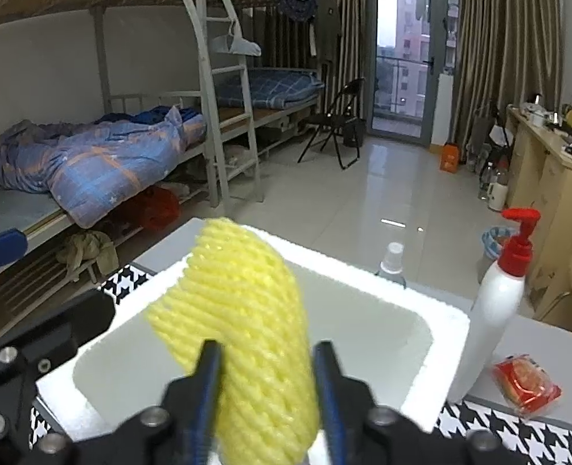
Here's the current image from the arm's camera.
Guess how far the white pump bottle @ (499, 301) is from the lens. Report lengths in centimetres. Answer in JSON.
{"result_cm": 23.4}

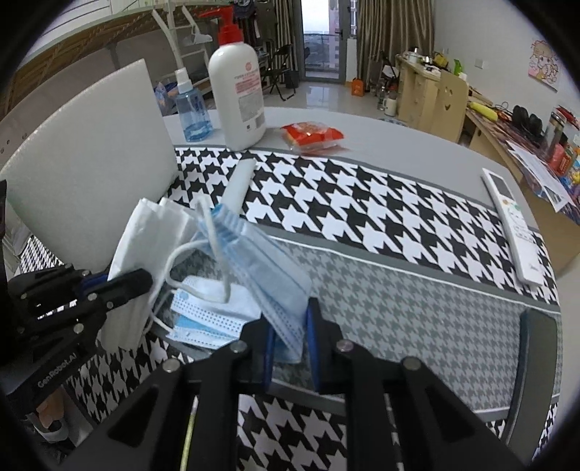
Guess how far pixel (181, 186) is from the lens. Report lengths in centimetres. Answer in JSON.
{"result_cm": 24.1}

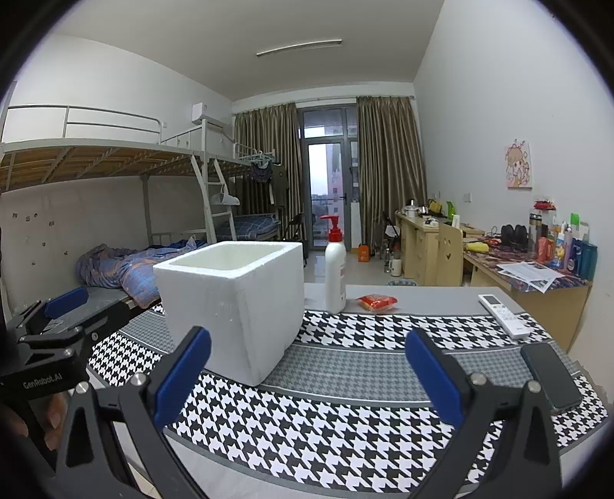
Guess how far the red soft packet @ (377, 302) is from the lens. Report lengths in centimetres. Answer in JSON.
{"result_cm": 46.9}

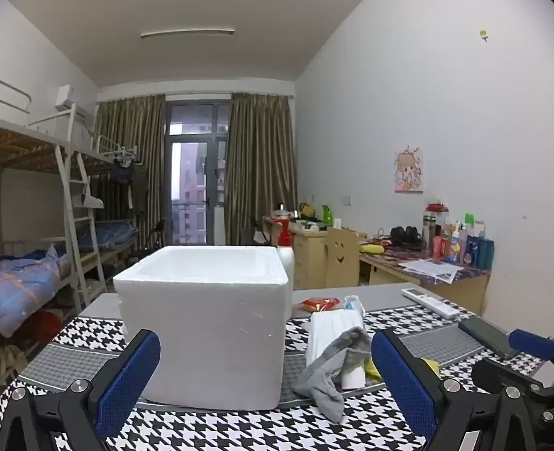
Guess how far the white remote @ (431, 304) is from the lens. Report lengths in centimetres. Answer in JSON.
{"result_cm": 52.1}

